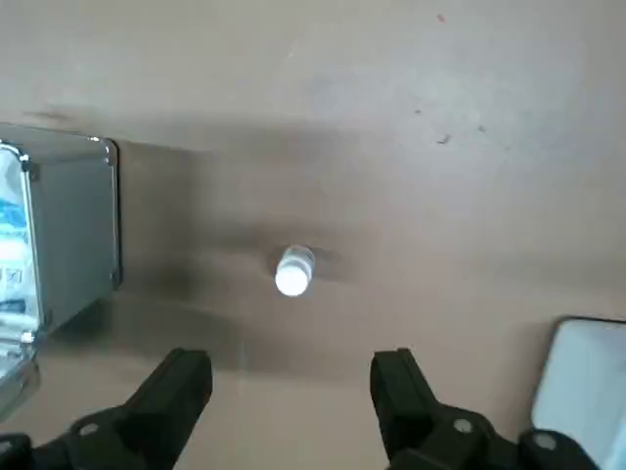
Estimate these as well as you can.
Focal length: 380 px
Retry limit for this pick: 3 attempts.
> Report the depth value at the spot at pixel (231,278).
41cm
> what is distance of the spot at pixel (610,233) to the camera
37cm
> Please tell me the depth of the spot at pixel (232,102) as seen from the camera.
36cm
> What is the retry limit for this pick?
The retry limit is 3 attempts.
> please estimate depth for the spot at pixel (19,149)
27cm
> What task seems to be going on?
The gripper seems to be moving in to pick up a small capped container.
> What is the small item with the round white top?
It looks like a small bottle or vial with a white cap.
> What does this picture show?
Two black gripper fingers point toward a small white-topped container on a smooth beige surface, with a silver-edged case at the left and a pale rounded object at the right.
